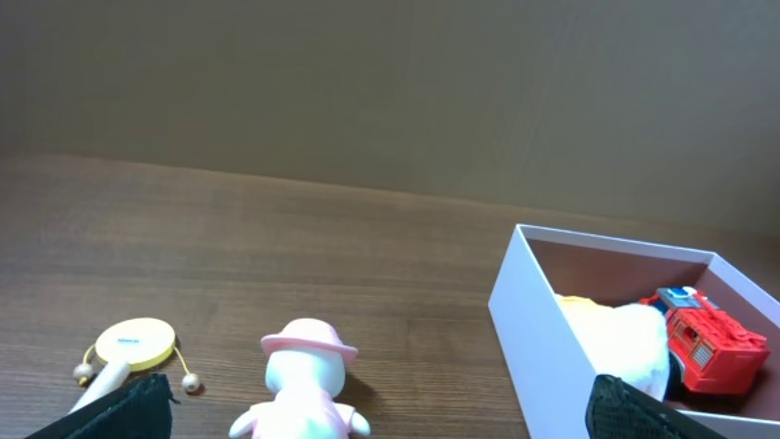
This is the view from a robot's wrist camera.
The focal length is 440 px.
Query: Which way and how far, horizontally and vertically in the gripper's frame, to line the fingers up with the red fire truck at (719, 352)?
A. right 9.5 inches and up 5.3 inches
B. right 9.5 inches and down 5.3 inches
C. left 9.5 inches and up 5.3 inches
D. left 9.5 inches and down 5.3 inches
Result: B
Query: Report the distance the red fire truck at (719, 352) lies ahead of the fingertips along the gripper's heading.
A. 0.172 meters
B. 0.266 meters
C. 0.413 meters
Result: A
